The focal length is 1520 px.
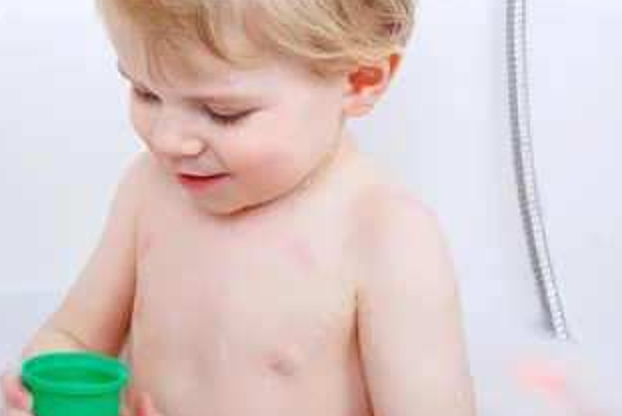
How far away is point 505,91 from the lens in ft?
4.35

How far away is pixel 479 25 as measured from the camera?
1321 millimetres

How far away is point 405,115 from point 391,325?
470 millimetres

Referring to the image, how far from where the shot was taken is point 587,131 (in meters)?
1.32

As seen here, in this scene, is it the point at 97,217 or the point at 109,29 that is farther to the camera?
the point at 97,217

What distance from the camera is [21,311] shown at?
1243 mm

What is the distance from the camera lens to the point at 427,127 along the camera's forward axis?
132 cm

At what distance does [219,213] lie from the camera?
2.99 ft

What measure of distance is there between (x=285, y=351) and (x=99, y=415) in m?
0.14

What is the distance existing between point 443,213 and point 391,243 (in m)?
0.46

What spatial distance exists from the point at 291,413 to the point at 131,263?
0.49ft

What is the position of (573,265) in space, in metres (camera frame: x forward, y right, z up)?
(1.32, 0.22, -0.05)

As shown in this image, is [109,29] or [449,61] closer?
[109,29]

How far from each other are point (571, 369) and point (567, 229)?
0.15 meters

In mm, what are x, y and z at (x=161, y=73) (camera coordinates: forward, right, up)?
(790, -78, 70)

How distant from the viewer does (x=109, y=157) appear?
4.14 ft

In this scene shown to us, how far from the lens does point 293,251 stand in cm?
90

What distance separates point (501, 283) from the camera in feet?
4.33

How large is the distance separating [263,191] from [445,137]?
483mm

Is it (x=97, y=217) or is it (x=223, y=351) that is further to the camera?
(x=97, y=217)

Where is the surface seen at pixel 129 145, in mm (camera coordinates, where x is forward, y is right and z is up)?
(1262, -151, 52)
